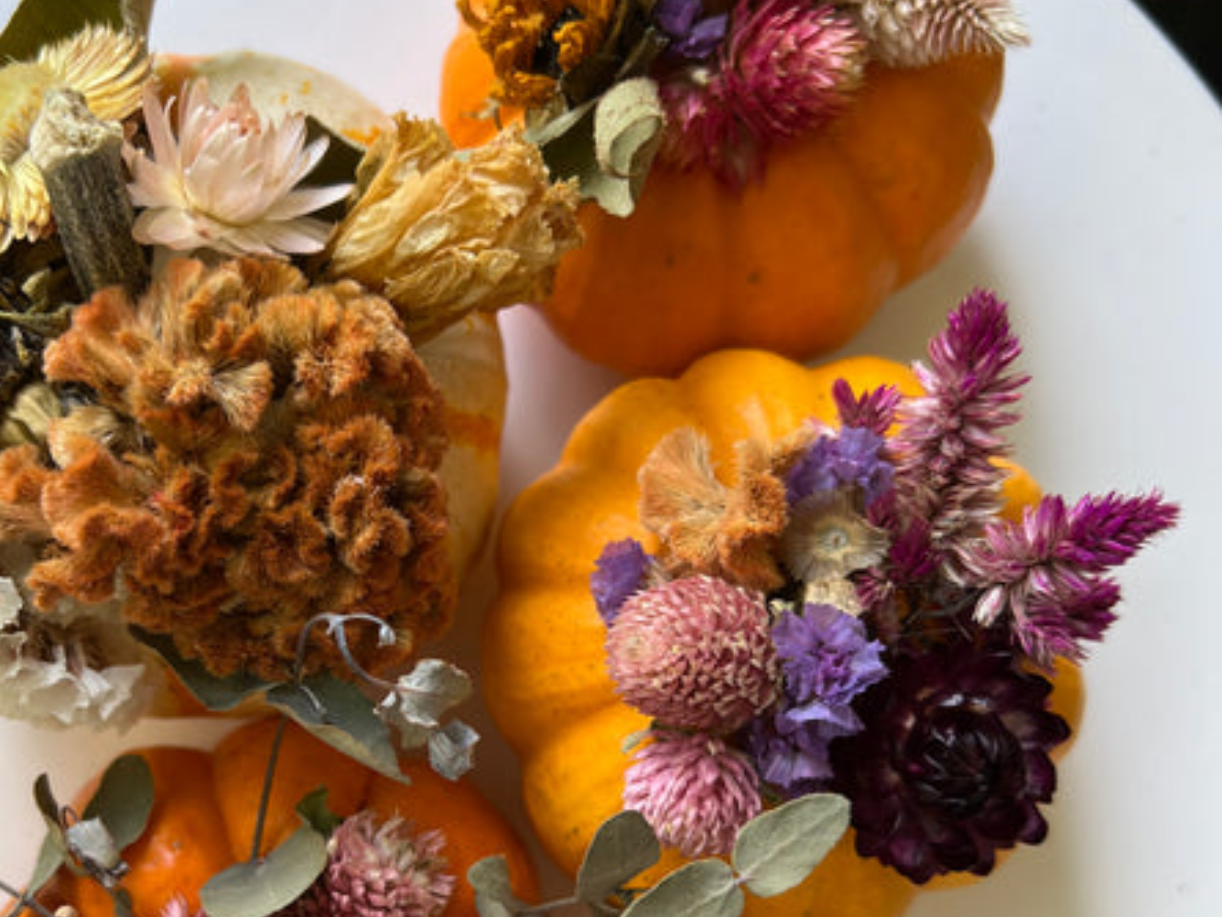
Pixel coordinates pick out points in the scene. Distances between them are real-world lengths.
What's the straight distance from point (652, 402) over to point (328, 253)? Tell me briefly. Straight-line distance, point (652, 402) to point (328, 253): 77 mm.
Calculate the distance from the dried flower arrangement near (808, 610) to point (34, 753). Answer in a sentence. The vector from the dried flower arrangement near (808, 610) to point (34, 753) has a length of 154 mm.
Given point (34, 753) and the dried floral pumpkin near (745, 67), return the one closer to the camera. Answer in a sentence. Between point (34, 753) and the dried floral pumpkin near (745, 67), the lens is nearest to the dried floral pumpkin near (745, 67).
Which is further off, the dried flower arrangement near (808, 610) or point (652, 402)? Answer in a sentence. Measured from the camera, the farther of the dried flower arrangement near (808, 610) and point (652, 402) is point (652, 402).
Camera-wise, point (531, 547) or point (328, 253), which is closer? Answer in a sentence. Between point (531, 547) and point (328, 253), the one that comes first in depth is point (328, 253).
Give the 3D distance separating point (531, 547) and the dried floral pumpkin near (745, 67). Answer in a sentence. distance from point (531, 547) to the dried floral pumpkin near (745, 67) is roughly 85 mm
